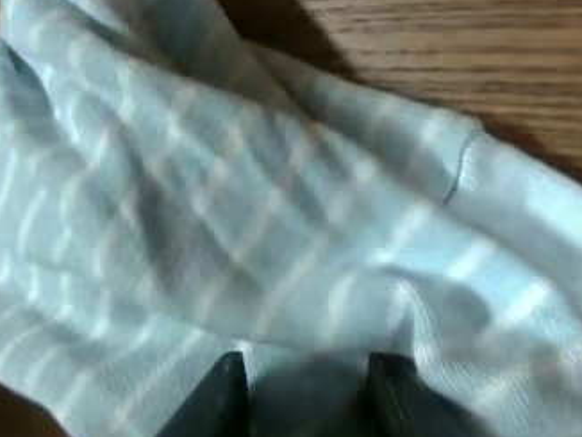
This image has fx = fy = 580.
Estimate the camera's range to the cloth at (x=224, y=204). I need it in centimetres.
Looks like 10.1cm.
The cloth, left of the hand or right of it?
For the cloth, it's left.
Find the gripper-frame vertical offset from the pointing axis to the cloth. I need it in centimetres.
Move 2.3cm up.
